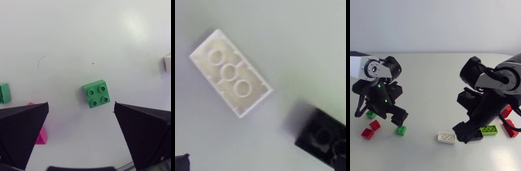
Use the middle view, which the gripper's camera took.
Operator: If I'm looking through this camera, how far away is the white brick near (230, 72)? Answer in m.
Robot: 0.200
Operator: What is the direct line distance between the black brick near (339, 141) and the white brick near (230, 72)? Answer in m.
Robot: 0.102
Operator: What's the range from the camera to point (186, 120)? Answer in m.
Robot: 0.207
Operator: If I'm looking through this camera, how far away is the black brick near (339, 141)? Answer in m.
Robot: 0.167
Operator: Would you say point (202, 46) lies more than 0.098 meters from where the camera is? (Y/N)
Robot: Y.
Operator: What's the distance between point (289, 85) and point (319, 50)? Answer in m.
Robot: 0.038
